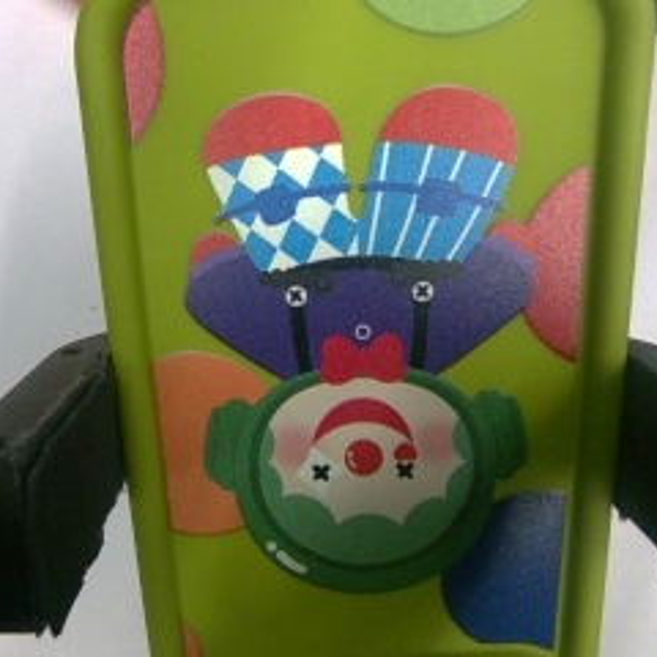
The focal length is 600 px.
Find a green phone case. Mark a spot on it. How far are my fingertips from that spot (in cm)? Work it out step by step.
Where the fingertips would meet: at (359, 368), depth ≈ 11.4 cm
Green phone case: at (368, 157), depth ≈ 7.4 cm
Forward = object depth - fingertip depth = 7.4 - 11.4 = -4.0 cm
Right of the fingertips ≈ -0.2 cm
Down from the fingertips ≈ -2.9 cm
Distance = √(forward² + right² + down²) = √((-4.0)² + (-0.2)² + (-2.9)²) = 4.9 cm
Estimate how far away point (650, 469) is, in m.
0.078
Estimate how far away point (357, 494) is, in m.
0.084
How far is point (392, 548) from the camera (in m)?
0.085
